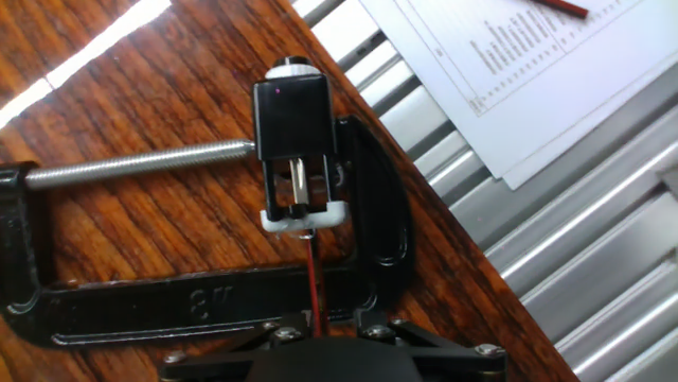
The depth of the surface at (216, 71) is 0.34 m.
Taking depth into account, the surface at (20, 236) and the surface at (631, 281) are 0.41 m apart.
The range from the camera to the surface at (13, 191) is 0.32 m.
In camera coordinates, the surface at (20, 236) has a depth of 0.33 m.
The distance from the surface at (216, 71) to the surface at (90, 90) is 0.09 m.
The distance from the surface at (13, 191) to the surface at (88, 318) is 0.10 m.
